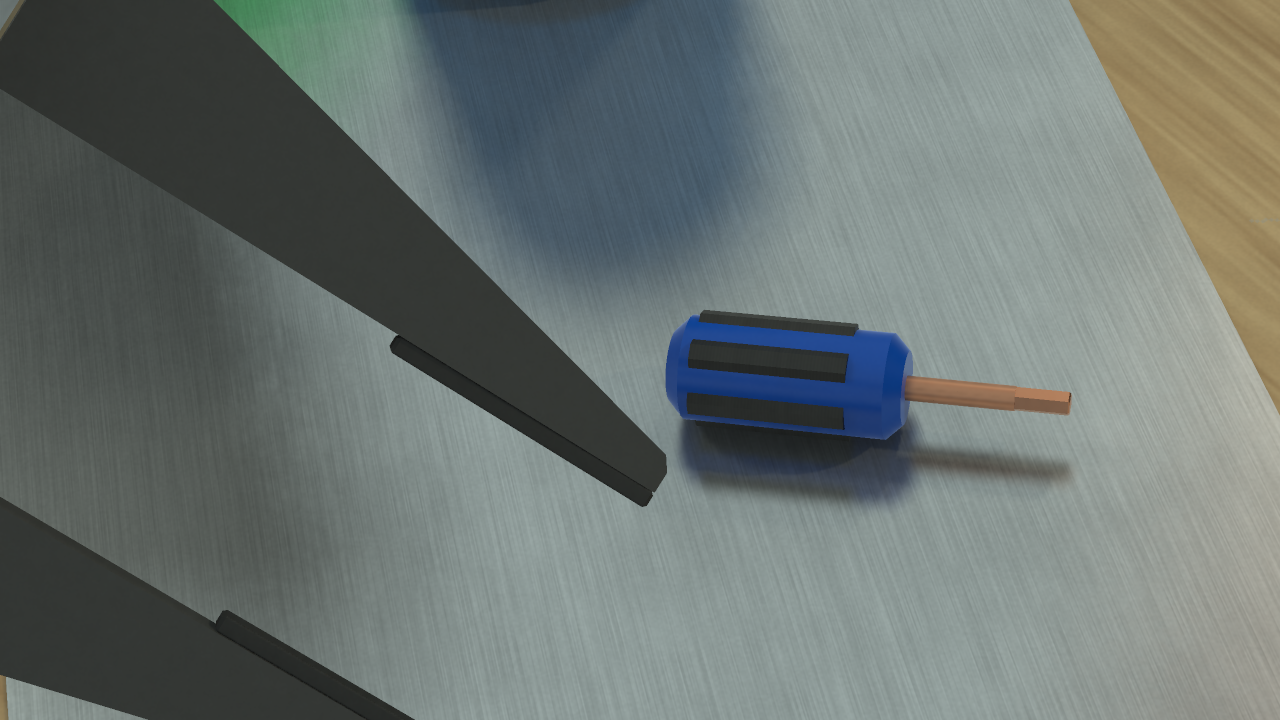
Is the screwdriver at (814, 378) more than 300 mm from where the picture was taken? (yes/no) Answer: yes
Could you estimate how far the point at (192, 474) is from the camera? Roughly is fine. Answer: 480 mm
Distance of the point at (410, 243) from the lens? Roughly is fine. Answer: 315 mm
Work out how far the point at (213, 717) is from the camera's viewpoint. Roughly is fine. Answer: 317 mm
